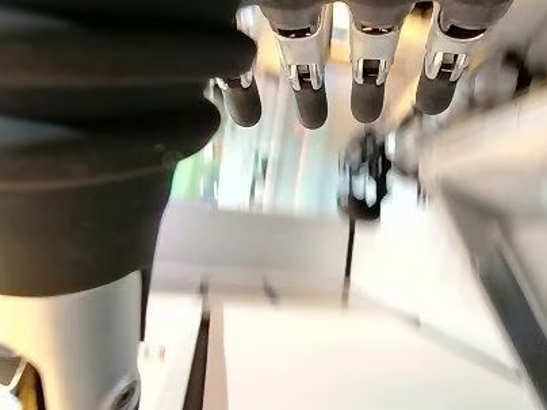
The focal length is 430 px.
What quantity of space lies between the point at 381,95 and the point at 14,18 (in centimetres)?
14.0

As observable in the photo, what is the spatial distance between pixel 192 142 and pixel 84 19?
0.95 inches

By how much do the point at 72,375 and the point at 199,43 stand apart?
7.3 centimetres

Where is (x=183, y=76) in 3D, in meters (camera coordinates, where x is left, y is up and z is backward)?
(0.013, 0.019, -0.067)

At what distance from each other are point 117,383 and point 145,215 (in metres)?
0.05

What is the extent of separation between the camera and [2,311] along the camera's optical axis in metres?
0.08

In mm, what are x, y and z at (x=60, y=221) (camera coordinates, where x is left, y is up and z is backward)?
(32, -3, -69)

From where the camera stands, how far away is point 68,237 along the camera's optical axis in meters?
0.07

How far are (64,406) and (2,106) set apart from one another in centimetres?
7.0

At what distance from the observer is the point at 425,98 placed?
0.16 m

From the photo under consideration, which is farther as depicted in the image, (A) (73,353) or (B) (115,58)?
(A) (73,353)

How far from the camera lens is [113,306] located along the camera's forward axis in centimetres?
8.6

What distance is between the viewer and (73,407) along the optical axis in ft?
0.32

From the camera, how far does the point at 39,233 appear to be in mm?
69

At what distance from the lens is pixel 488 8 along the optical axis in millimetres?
96

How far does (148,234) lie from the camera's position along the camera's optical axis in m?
0.08

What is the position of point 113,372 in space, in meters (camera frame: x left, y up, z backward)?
(0.036, -0.038, -0.098)

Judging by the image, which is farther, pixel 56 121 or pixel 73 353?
pixel 73 353

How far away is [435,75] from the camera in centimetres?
14.7
